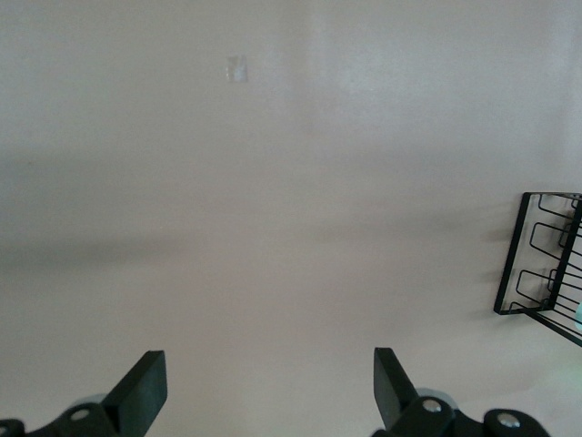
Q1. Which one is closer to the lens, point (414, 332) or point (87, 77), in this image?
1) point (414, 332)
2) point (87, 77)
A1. 2

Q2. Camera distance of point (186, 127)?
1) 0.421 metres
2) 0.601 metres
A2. 1

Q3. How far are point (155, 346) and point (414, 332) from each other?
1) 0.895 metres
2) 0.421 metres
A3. 2

